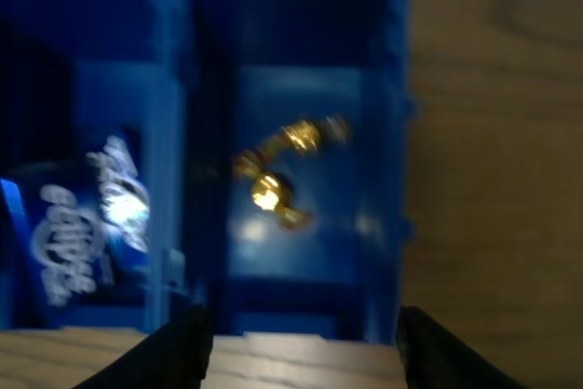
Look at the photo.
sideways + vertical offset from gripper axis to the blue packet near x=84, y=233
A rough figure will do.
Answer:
You'd move 12 cm left and 3 cm down.
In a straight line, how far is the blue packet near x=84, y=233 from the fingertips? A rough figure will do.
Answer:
Looks like 15 cm.
